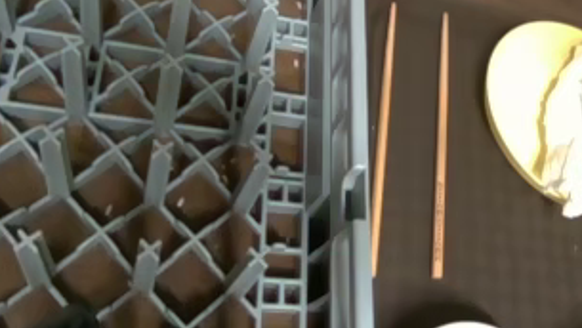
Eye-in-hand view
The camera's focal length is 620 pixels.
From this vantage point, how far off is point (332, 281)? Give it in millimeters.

359 millimeters

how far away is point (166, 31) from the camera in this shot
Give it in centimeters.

45.1 centimeters

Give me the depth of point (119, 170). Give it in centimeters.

40.8 centimeters

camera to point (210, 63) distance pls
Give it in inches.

17.5 inches

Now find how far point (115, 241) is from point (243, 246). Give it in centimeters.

7.6 centimeters

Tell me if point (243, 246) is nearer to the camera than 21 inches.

yes

